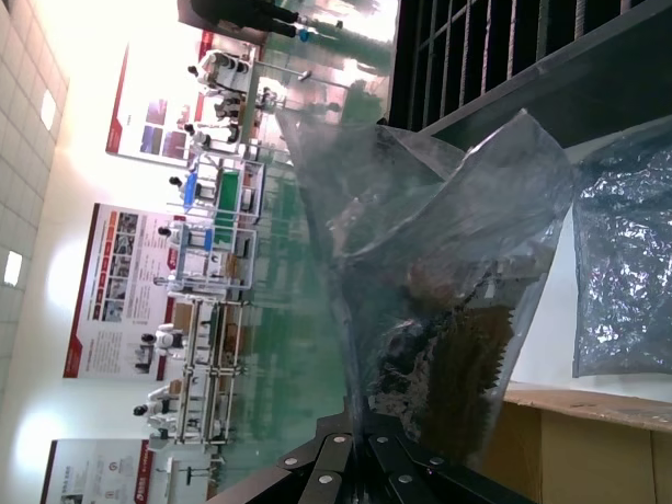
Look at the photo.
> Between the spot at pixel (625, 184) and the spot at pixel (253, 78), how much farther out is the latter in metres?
4.03
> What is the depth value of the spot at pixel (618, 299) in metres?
0.40
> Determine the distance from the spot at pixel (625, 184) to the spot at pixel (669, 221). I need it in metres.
0.06
